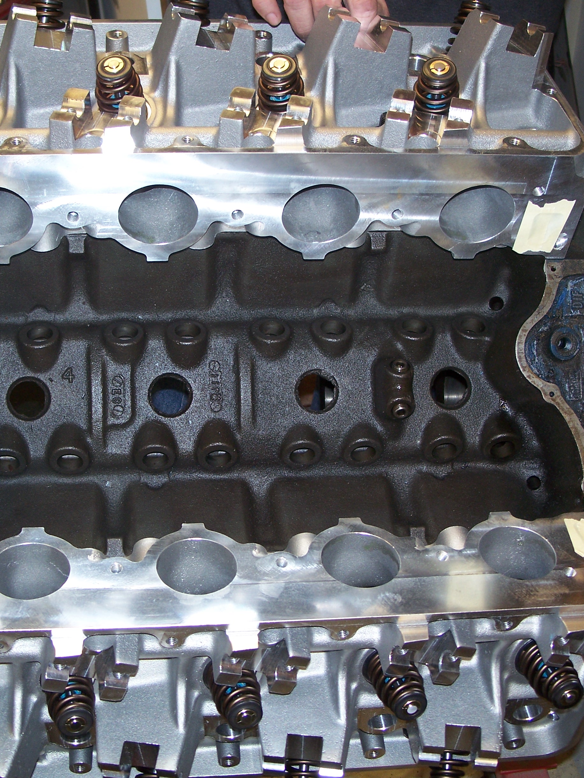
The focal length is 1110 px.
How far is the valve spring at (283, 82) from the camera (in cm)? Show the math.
Edges: (280, 53), (280, 112)
Actual size ~ 4.6 cm
Size in pixels = 112 - 53 = 59 px
Depth = focal length * actual size / size in pixels = 1110 * 4.6 / 59 = 86.5 cm
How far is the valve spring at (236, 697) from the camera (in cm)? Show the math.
Edges: (210, 662), (242, 729)
Actual size ~ 5.6 cm
Size in pixels = sqrt((242 - 210)**2 + (729 - 662)**2) = 74 px
Depth = focal length * actual size / size in pixels = 1110 * 5.6 / 74 = 84.0 cm
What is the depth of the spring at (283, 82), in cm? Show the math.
Edges: (280, 53), (280, 112)
Actual size ~ 4.6 cm
Size in pixels = 112 - 53 = 59 px
Depth = focal length * actual size / size in pixels = 1110 * 4.6 / 59 = 86.5 cm
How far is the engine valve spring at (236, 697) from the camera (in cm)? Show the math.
Edges: (209, 662), (242, 729)
Actual size ~ 5.6 cm
Size in pixels = sqrt((242 - 209)**2 + (729 - 662)**2) = 75 px
Depth = focal length * actual size / size in pixels = 1110 * 5.6 / 75 = 82.9 cm
